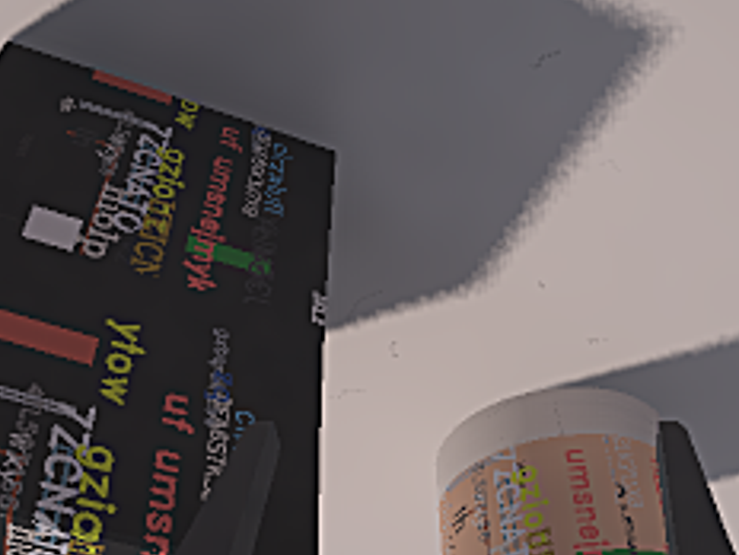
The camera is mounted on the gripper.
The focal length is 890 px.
Q: How far does the box at 78,355 lie from the point of view of this shot (cm)? Format: JSON
A: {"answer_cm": 11.5}
Q: For this image, determine the depth of the spot at pixel 441,256. Measure in cm. Format: JSON
A: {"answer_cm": 19.0}
Q: What's the z-distance of the spot at pixel 622,212 from the camera (cm)? Format: JSON
A: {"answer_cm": 18.0}
Q: The spot at pixel 559,49 vs the spot at pixel 654,237: is the first one nearer the camera? Format: JSON
A: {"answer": true}
Q: Estimate the camera's range to the spot at pixel 721,59. Measure in cm. Format: JSON
A: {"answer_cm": 15.2}
Q: Calculate the distance from the spot at pixel 622,212 to the box at 78,355. Measure in cm. Format: JSON
A: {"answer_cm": 11.5}
Q: Determine whether the spot at pixel 173,177 is located at a distance greater than 9 cm from the camera. Format: JSON
A: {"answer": true}
